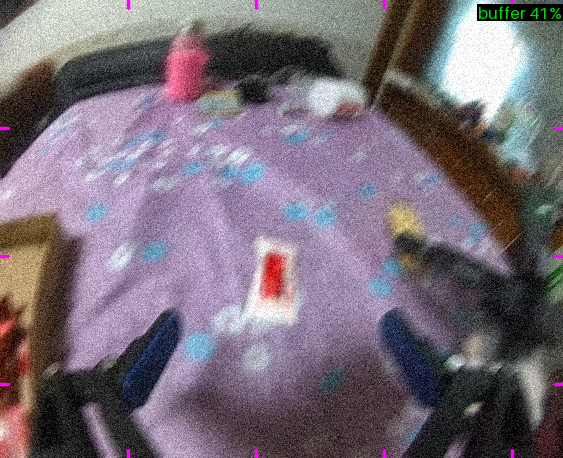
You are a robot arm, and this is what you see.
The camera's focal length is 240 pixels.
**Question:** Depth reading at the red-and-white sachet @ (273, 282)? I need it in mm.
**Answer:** 183 mm

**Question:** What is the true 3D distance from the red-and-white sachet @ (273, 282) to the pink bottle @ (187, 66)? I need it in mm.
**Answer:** 435 mm

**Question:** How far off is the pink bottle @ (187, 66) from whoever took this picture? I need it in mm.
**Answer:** 351 mm

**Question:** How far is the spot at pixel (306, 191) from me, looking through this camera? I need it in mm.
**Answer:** 261 mm

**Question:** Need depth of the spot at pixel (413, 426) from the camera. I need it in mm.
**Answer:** 118 mm

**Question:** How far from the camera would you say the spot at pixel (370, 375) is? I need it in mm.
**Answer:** 149 mm

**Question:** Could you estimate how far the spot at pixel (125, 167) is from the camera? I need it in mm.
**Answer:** 243 mm

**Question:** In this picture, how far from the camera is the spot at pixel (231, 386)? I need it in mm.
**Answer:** 129 mm

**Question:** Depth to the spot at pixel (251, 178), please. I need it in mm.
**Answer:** 266 mm

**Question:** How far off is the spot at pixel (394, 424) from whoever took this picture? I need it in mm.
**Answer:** 120 mm

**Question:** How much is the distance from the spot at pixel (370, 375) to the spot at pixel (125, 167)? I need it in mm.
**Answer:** 343 mm

